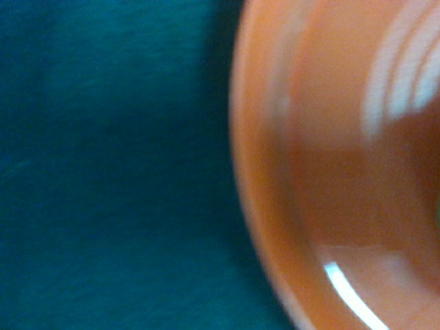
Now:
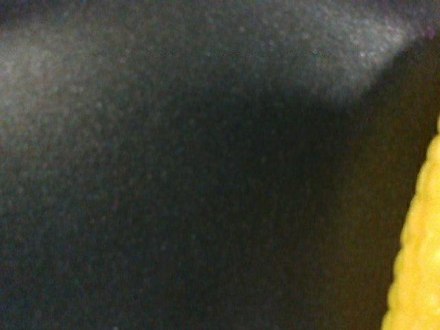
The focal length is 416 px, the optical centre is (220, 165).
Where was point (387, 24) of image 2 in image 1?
out of view
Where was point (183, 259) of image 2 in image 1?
out of view
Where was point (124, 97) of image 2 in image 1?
out of view
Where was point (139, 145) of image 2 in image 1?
out of view
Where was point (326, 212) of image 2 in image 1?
out of view
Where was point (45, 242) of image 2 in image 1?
out of view
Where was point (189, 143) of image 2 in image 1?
out of view
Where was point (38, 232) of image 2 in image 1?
out of view
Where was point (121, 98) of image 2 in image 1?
out of view
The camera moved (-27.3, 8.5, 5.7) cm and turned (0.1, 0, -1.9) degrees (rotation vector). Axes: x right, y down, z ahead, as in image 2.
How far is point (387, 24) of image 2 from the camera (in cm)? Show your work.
Same point in image 1: out of view, so can't triangulate
Depth ~ 6.9 cm
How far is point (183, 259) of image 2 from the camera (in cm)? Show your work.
Same point in image 1: out of view, so can't triangulate
Depth ~ 7.0 cm
